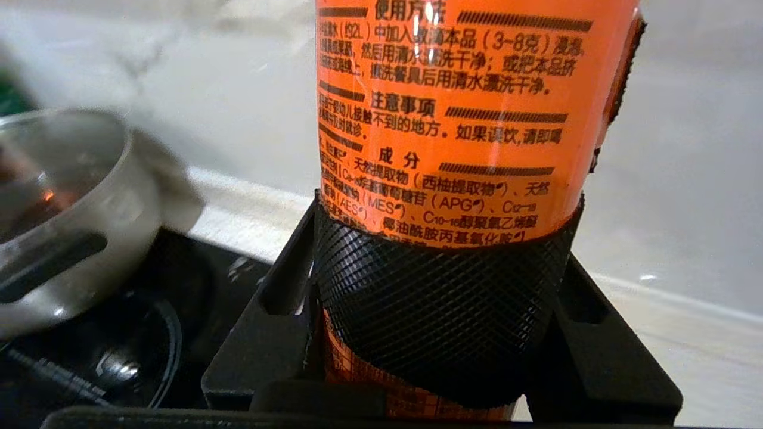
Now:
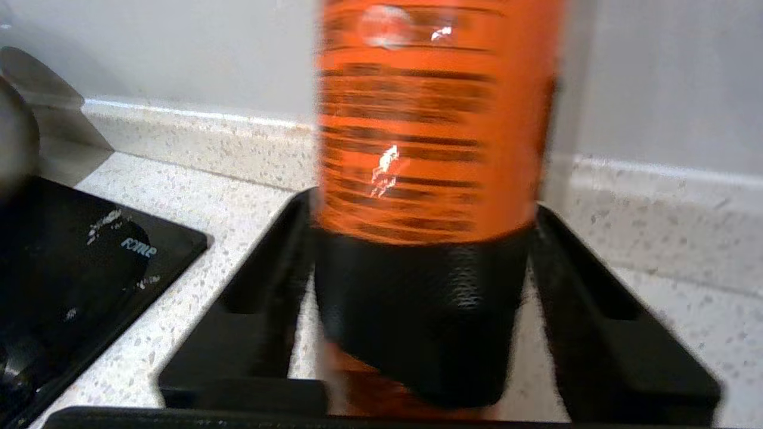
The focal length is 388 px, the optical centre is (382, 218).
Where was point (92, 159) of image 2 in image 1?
[190, 211]
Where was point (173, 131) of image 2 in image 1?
[274, 206]
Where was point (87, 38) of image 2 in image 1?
[219, 143]
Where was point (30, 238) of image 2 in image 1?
[186, 275]
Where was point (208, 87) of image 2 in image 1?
[309, 187]
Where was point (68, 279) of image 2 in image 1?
[233, 305]
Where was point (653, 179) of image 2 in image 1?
hidden
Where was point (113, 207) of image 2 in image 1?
[236, 255]
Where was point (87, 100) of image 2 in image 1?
[192, 170]
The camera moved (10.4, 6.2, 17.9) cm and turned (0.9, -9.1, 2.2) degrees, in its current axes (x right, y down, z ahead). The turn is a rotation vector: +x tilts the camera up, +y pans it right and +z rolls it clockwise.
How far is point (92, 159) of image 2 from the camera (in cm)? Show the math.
In image 1: (190, 211)
Lens distortion: small
Without the rotation = (190, 211) rotated by (-0.9, 9.1, -2.2) degrees = (262, 223)
Parallax in x = 262 - 92 = 170 px
Pixels from centre = 262 - 382 = -120 px
Depth = (focal length * move right - pixels from centre * move ahead) / parallax = (388 * 10.4 - (-120) * 17.9) / 170 = (4035.2 - (-2148)) / 170 = 6183.2 / 170 = 36.4 cm
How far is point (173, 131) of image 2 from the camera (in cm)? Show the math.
In image 1: (274, 206)
Lens distortion: small
Without the rotation = (274, 206) rotated by (-0.9, 9.1, -2.2) degrees = (338, 215)
Parallax in x = 338 - 173 = 165 px
Pixels from centre = 338 - 382 = -44 px
Depth = (focal length * move right - pixels from centre * move ahead) / parallax = (388 * 10.4 - (-44) * 17.9) / 165 = (4035.2 - (-787.6)) / 165 = 4822.8 / 165 = 29.2 cm
